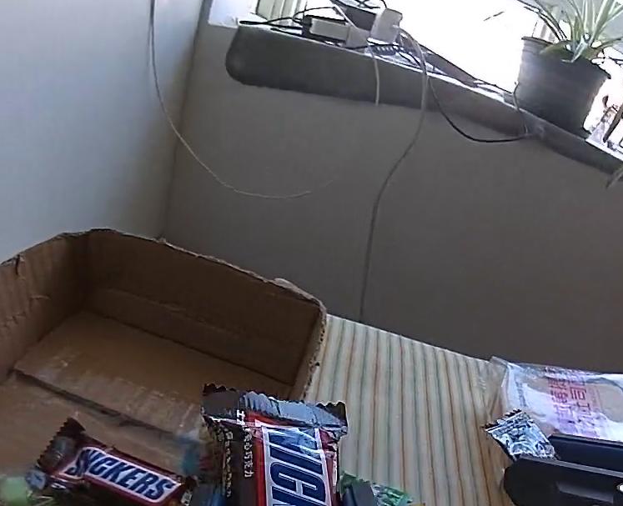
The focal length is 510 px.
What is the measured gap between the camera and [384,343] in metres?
0.380

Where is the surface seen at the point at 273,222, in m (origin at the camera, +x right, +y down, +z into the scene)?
(-0.052, -0.043, 0.725)

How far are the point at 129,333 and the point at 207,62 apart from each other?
466mm

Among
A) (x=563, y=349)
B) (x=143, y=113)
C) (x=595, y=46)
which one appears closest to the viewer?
(x=143, y=113)

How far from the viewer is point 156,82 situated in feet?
1.736

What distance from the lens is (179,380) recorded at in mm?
282

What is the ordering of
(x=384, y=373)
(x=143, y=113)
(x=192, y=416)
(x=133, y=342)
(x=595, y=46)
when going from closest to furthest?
1. (x=192, y=416)
2. (x=133, y=342)
3. (x=384, y=373)
4. (x=143, y=113)
5. (x=595, y=46)

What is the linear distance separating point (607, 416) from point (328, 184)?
1.611 feet

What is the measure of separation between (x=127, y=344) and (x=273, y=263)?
0.457m

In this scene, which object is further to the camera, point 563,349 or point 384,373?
point 563,349

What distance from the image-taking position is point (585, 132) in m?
0.684

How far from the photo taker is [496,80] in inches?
51.94

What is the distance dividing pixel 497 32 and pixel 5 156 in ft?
4.385

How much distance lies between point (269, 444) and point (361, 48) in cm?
67.7

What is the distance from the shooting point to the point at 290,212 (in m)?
0.718

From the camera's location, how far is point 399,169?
2.240ft

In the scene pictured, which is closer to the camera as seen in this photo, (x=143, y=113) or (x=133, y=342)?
(x=133, y=342)

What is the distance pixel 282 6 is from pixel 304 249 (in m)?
0.827

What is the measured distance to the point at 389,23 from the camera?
0.672 meters

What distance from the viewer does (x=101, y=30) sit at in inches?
14.90

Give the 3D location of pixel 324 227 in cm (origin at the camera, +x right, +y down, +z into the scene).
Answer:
(1.9, -3.5, 72.1)

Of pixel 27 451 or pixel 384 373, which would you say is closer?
pixel 27 451

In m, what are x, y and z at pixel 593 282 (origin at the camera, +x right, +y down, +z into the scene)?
(0.439, 0.025, 0.718)
